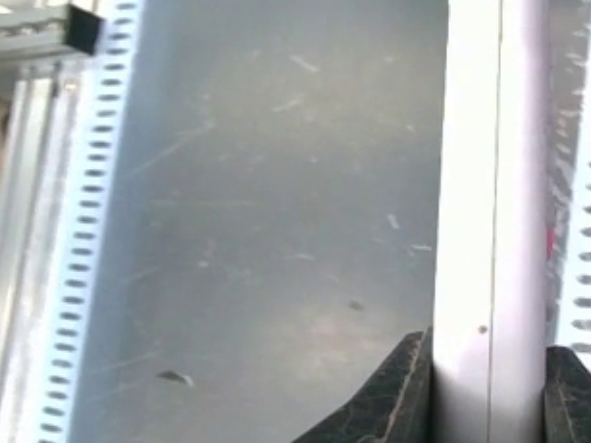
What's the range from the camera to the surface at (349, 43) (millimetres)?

about 495 mm

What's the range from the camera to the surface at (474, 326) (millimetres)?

about 114 mm

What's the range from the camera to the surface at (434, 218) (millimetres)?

about 434 mm

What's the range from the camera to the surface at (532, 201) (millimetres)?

about 117 mm

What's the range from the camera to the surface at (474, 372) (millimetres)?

about 112 mm

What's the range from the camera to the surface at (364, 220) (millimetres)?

about 463 mm

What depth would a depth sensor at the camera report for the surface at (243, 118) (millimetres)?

about 540 mm

